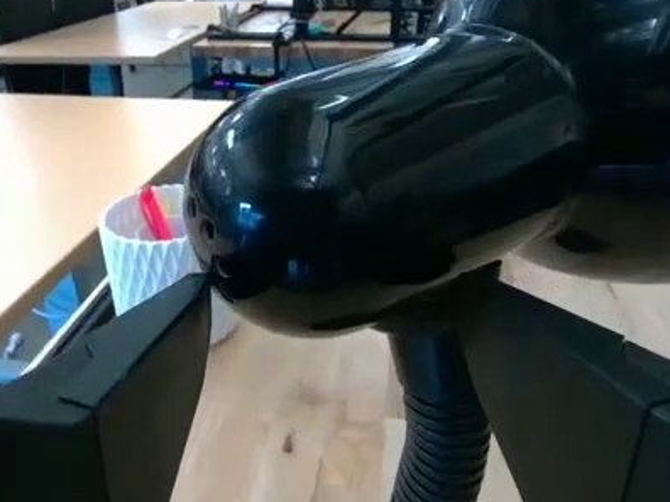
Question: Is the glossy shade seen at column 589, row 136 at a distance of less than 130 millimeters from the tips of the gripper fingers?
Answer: yes

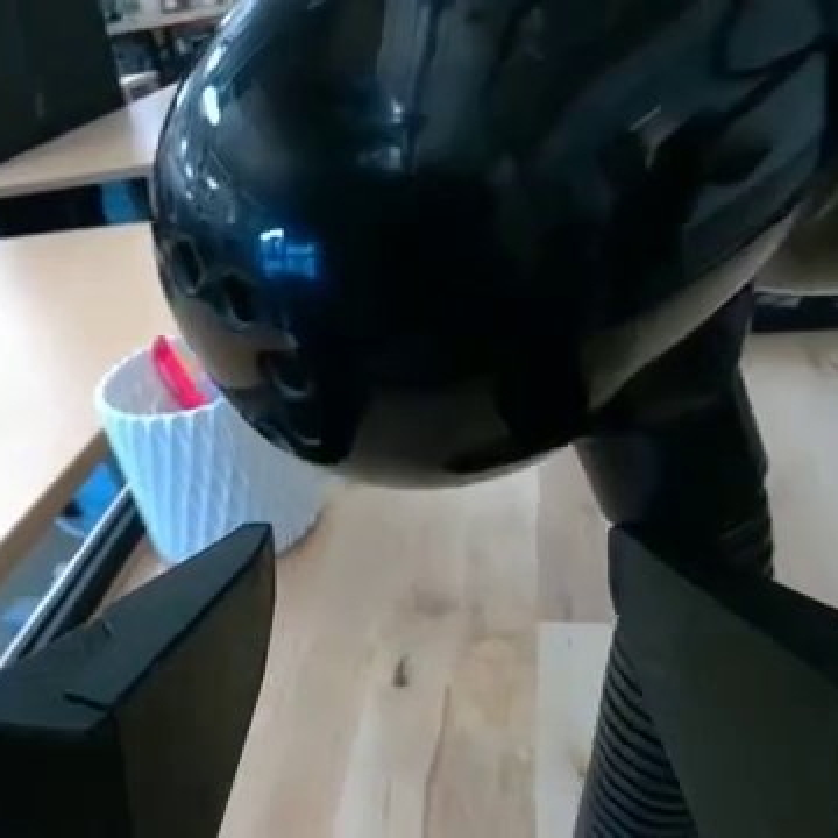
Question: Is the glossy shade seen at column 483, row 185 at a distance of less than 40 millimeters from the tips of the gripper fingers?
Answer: no

